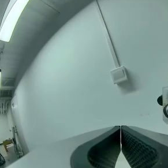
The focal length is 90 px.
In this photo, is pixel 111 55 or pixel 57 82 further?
pixel 57 82

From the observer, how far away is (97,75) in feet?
2.039

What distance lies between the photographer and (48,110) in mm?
1114

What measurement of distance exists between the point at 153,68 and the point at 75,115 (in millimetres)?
701

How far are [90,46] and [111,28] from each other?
20.9cm

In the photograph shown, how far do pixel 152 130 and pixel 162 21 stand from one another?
699mm

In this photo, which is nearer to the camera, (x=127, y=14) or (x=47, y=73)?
(x=127, y=14)

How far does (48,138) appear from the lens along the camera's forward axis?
1183mm

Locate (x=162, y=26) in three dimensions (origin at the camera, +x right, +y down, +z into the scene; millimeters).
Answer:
(435, -375, 325)

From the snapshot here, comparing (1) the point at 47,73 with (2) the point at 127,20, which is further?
(1) the point at 47,73

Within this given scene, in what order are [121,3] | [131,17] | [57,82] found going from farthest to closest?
[57,82] → [121,3] → [131,17]

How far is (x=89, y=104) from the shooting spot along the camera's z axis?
0.663 m

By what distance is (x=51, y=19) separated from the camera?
129.3cm

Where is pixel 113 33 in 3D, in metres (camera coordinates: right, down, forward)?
(0.185, -0.365, 0.554)

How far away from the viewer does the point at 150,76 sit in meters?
0.379

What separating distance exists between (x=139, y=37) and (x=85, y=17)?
599mm

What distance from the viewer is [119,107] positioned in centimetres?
49.8

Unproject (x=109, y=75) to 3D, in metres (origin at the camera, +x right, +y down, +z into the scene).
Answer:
(0.162, -0.058, 0.556)

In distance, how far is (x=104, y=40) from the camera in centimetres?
60.1

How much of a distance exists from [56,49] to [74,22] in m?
0.354

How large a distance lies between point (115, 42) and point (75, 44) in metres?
0.408

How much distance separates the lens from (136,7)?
1.445ft

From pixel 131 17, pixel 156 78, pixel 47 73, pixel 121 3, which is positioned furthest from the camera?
pixel 47 73
